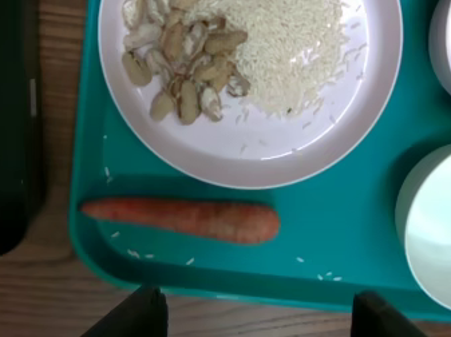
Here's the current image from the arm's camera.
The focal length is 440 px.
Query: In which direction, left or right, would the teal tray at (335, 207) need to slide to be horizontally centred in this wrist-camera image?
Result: Left.
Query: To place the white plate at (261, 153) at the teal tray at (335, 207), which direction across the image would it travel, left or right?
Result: Right.
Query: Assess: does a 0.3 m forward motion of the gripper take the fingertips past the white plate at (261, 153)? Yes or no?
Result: Yes.
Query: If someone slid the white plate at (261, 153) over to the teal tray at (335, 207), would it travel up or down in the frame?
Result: Down.
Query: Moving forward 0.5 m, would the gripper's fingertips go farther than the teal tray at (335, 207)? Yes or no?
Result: Yes.
